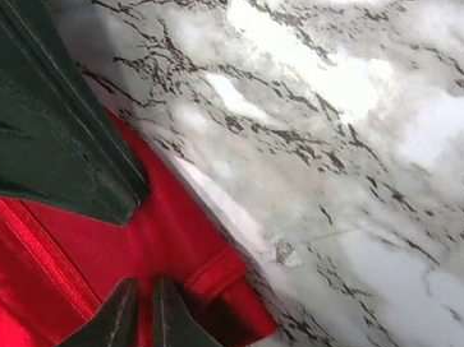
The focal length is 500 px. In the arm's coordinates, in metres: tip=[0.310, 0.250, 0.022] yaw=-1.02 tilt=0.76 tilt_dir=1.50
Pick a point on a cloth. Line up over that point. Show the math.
Cloth: at (19, 272)
Going straight down, the gripper lands at: (165, 277)
Offset right in the picture ≈ -0.073 m
Offset up in the picture ≈ -0.024 m
Picture right, in the arm's axes = (cos(yaw), sin(yaw)) = (cos(-1.02), sin(-1.02)) = (0.523, -0.852)
Picture up, in the arm's axes = (-sin(yaw), cos(yaw)) = (0.852, 0.523)
Move = offset right × picture right + offset up × picture up = -0.073 × (0.523, -0.852) + (-0.024) × (0.852, 0.523) = (-0.059, 0.050) m
Goal = tip + move = (0.310, 0.250) + (-0.059, 0.050) = (0.251, 0.300) m
Distance to move = √((-0.059)² + 0.050²) = 0.077 m
Lined up before the move (within 0.02 m)? 0.077 ≥ 0.02, so no
